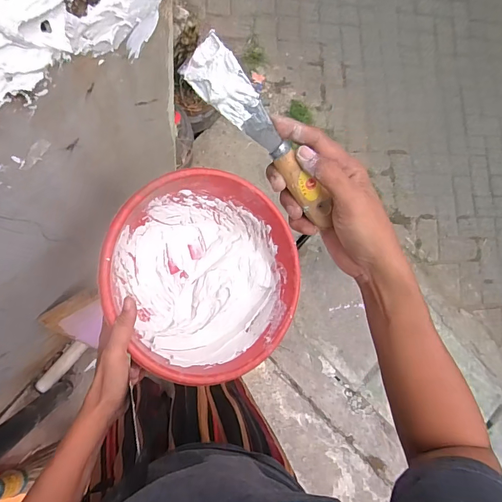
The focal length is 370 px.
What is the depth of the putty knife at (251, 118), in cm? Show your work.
Opposite edges: (194, 50), (332, 208)
True size parallel to the image plane ≈ 16.3 cm
Size in the image = √((332 - 194)² + (208 - 50)²) = 210 px
Distance from the camera = focal length · true size / size in the image = 370 · 16.3 / 210 = 28.7 cm
